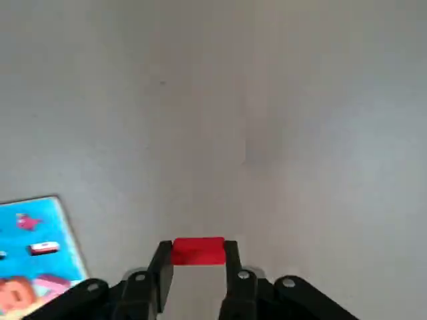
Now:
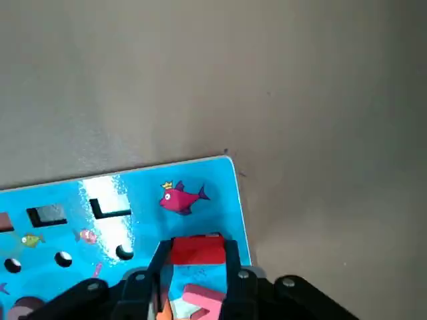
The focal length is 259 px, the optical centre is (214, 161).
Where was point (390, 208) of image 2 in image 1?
[152, 226]
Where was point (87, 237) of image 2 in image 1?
out of view
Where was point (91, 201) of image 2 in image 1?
out of view
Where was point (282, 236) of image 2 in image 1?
[95, 243]
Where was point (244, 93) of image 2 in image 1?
[56, 162]
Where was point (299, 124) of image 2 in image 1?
[90, 179]
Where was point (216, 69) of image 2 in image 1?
[38, 149]
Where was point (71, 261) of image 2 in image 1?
out of view
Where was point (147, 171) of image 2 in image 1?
[7, 206]
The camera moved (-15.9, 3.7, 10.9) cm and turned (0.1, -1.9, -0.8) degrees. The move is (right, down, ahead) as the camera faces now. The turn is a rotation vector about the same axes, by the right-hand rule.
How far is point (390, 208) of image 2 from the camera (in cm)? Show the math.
In image 1: (152, 226)
Lens distortion: small
Corrected for the turn = (152, 226) rotated by (-0.1, 1.9, 0.8) degrees = (160, 225)
Disparity in x = 160 - 390 = -230 px
Pixels from centre = 160 - 214 = -54 px
Depth = (focal length · move right - pixels from centre · move ahead) / disparity = (259 · (-15.9) - (-54) · 10.9) / (-230) = (-4118.1 - (-588.6)) / (-230) = -3529.5 / (-230) = 15.3 cm
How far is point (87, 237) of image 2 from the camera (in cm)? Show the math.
In image 1: out of view, so can't triangulate
Depth ≈ 16.9 cm
